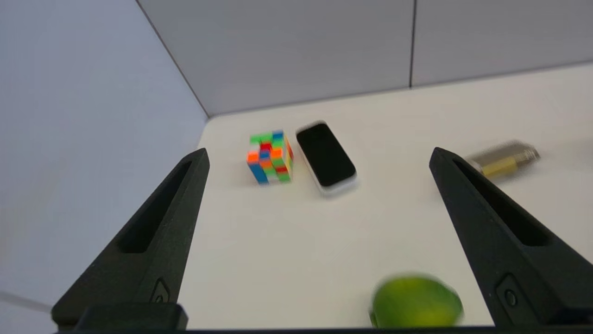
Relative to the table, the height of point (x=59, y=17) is 29 cm.
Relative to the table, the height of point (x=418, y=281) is 6 cm.
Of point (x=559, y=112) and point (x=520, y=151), point (x=520, y=151) is higher.
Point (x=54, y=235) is 15 cm above the table.
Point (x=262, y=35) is 15 cm above the table.
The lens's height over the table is 37 cm.
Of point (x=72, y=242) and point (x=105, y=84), point (x=72, y=242) is lower.
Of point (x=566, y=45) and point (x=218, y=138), point (x=566, y=45) is higher.
